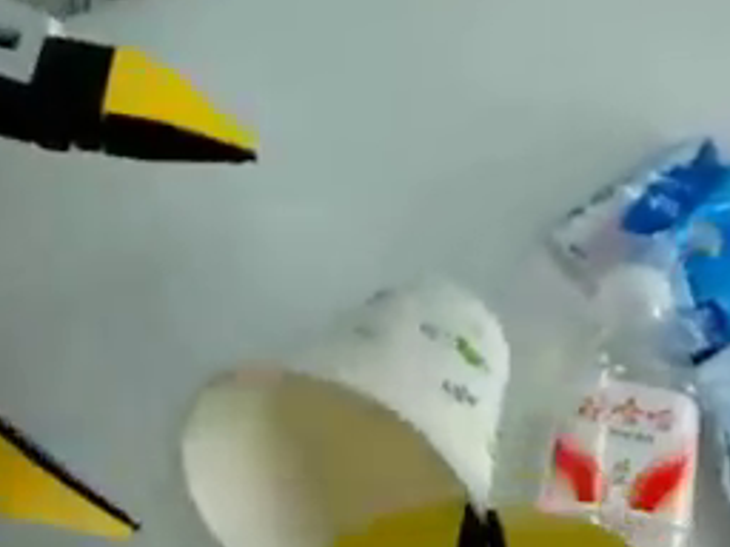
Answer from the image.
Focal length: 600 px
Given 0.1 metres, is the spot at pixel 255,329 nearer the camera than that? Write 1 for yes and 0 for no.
0
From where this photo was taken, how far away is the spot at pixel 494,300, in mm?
I'd estimate 275 millimetres.
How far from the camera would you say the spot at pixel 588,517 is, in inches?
6.4 inches, roughly.
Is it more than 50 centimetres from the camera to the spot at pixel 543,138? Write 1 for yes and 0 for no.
0
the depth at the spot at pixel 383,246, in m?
It's 0.297 metres away.
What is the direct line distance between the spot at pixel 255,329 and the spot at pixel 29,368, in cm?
approx 11.7 centimetres
